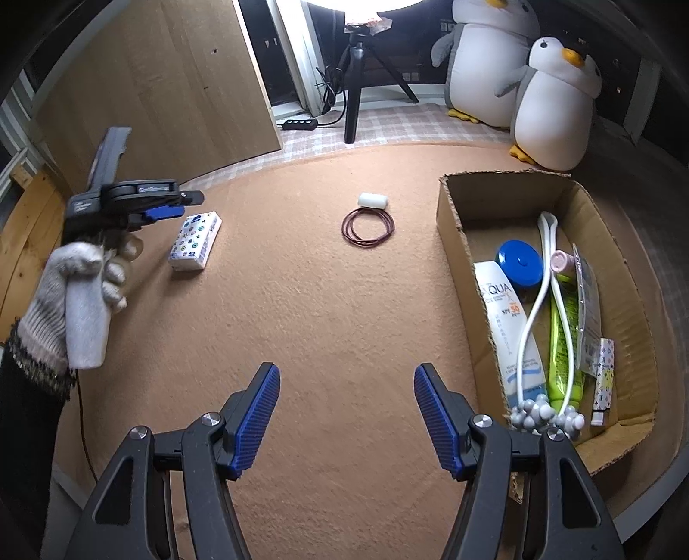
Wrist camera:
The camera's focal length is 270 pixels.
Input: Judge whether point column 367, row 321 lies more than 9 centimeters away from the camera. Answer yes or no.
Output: yes
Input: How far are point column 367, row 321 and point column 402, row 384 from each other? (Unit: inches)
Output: Roughly 2.4 inches.
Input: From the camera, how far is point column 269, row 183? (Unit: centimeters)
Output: Close to 33.9 centimeters.
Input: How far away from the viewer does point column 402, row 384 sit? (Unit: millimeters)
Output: It's 203 millimeters away.
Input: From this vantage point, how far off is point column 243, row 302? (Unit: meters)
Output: Point column 243, row 302 sits about 0.262 meters away.
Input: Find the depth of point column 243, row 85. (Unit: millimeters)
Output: Point column 243, row 85 sits about 278 millimeters away.
